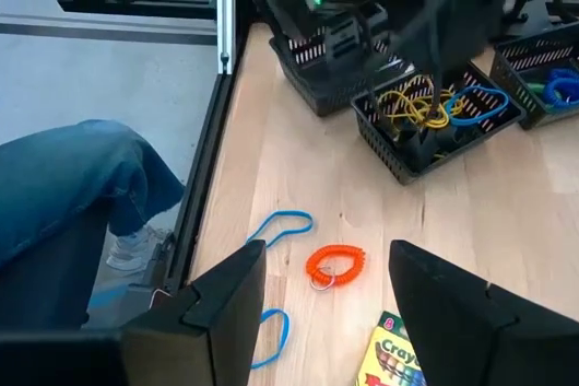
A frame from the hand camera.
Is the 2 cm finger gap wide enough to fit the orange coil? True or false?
false

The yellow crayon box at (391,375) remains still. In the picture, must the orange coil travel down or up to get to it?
down

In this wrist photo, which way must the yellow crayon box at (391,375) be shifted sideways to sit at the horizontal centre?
left

